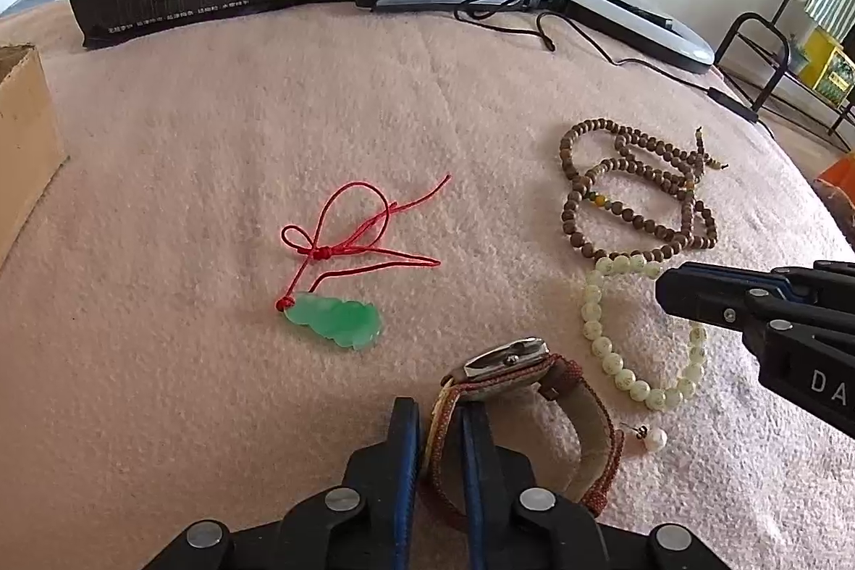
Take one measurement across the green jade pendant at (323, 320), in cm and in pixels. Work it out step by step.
Real span ≈ 3.2 cm
Edges: (283, 313), (380, 330)
Apparent span = √((380 − 283)² + (330 − 313)²) = 98 px
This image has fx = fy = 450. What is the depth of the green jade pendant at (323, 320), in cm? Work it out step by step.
Depth = focal length × real span ÷ apparent span = 450 × 3.2 ÷ 98 = 14.7 cm
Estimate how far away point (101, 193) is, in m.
0.148
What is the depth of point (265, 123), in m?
0.190
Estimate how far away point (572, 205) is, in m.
0.192
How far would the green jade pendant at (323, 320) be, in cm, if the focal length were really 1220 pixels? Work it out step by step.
Depth = focal length × real span ÷ apparent span = 1220 × 3.2 ÷ 98 = 39.8 cm
